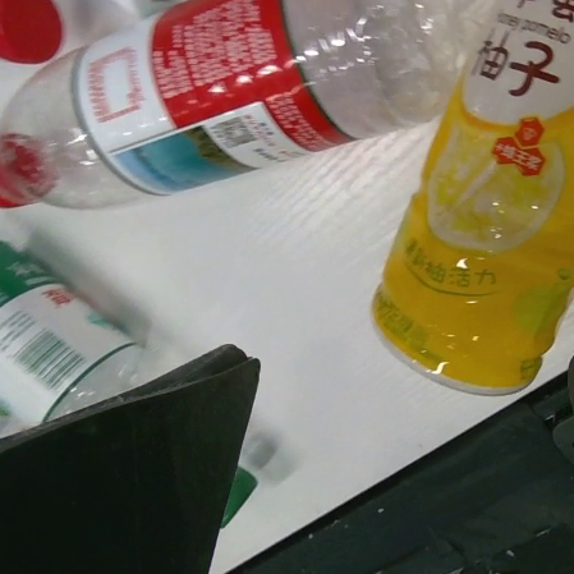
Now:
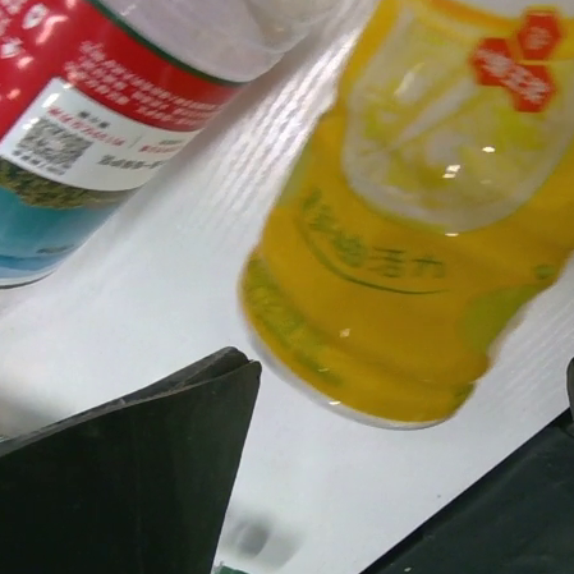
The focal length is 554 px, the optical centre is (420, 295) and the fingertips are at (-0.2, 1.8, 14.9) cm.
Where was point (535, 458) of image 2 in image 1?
[503, 428]
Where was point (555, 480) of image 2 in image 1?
[515, 452]
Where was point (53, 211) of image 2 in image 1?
[212, 165]
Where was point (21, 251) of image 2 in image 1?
[175, 177]
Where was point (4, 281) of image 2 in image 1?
[151, 189]
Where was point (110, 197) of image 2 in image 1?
[244, 168]
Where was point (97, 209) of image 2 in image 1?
[231, 169]
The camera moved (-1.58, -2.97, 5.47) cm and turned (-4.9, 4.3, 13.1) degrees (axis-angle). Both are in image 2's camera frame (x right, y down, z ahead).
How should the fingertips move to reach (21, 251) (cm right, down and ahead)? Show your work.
In image 1: (175, 177)
Lens distortion: small
Corrected for the turn = (175, 177) rotated by (4.9, -4.3, -13.1) degrees = (91, 189)
Shift in x = 91 - 21 = 70 px
Pixels from centre = 91 - 420 = -329 px
Depth = (focal length × move right - pixels from centre × move ahead) / shift = (554 × (-1.58) - (-329) × 5.47) / 70 = (-875.32 - (-1799.63)) / 70 = 924.31 / 70 = 13.2 cm
Right of the camera = (x - centre x) × depth / focal length = (21 - 420) × 13.2 / 554 = -9.5 cm
Down from the camera = (y - centre y) × depth / focal length = (251 - 295) × 13.2 / 554 = -1.0 cm
Offset = (right, down, depth) - fingertips = (-9.5, -1.0, 13.2) - (-0.2, 1.8, 14.9) = (-9.3, -2.8, -1.7) cm
Is that point where the fingertips would close? no
